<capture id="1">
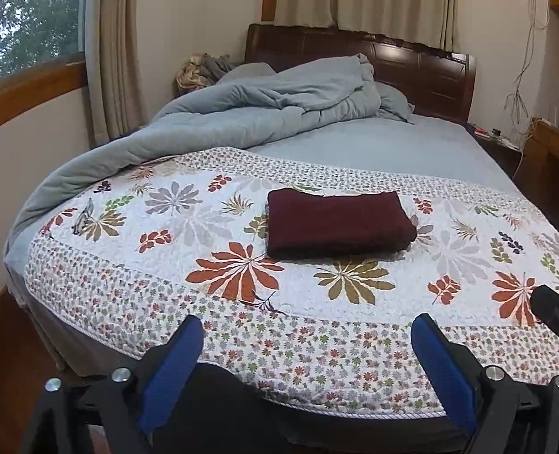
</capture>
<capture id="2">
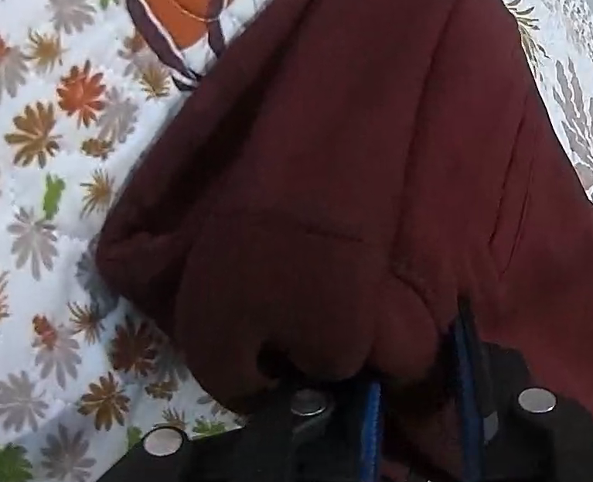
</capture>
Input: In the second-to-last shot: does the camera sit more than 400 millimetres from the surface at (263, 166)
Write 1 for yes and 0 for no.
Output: 1
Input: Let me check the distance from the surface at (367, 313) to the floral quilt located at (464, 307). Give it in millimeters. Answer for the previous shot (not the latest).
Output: Around 199 millimetres, point to point.
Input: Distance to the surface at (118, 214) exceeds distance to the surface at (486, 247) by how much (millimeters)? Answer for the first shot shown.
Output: My estimate is 86 millimetres.
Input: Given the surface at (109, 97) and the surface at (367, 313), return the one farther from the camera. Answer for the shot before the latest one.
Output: Looks like the surface at (109, 97).
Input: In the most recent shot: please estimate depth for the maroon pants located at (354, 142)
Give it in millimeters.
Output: It's 110 millimetres away.
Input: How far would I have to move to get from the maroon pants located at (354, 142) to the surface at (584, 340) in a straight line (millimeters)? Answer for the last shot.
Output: I get 187 millimetres.
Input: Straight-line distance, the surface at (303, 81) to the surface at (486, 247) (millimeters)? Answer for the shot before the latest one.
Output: Just about 1210 millimetres.
